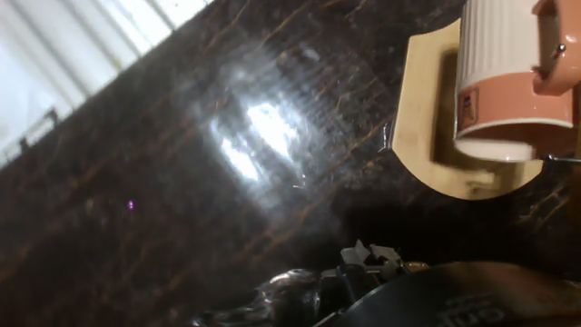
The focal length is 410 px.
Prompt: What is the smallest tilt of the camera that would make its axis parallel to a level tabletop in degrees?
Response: 88 degrees

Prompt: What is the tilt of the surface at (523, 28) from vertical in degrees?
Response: 59 degrees

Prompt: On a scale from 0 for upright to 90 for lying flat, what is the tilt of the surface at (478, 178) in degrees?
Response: 88 degrees

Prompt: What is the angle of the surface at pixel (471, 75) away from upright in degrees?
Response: 17 degrees

